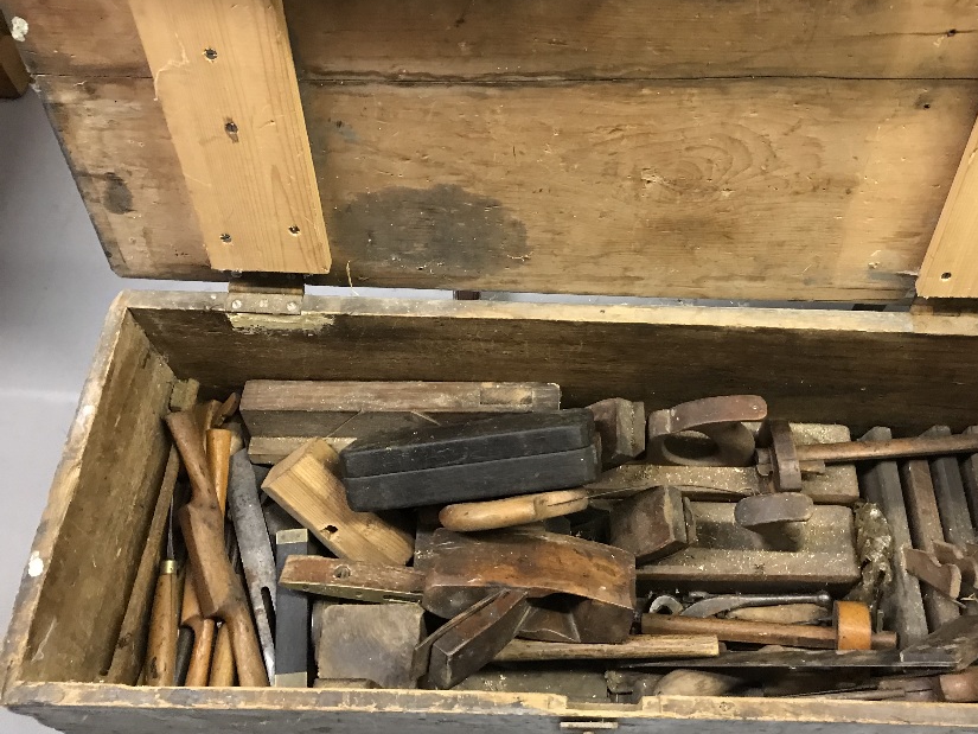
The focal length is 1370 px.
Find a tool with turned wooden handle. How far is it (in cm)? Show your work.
Location: (213, 554)
Opposite edges: (176, 412), (249, 684)
Apparent span = √((249 − 176)² + (684 − 412)²) = 282 px
Actual span ≈ 26.6 cm
Depth = focal length × actual span ÷ apparent span = 1370 × 26.6 ÷ 282 = 129.2 cm
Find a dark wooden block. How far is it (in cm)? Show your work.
Location: (293, 614)
Opposite edges: (292, 529), (293, 685)
Apparent span = √((293 − 292)² + (685 − 529)²) = 156 px
Actual span ≈ 14.5 cm
Depth = focal length × actual span ÷ apparent span = 1370 × 14.5 ÷ 156 = 127.3 cm
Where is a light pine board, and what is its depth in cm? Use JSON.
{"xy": [227, 89], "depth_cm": 111.1}
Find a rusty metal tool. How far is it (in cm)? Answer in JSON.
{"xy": [907, 658], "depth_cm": 119.1}
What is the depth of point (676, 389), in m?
1.41
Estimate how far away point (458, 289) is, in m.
1.34
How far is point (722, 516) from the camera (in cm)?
136.6
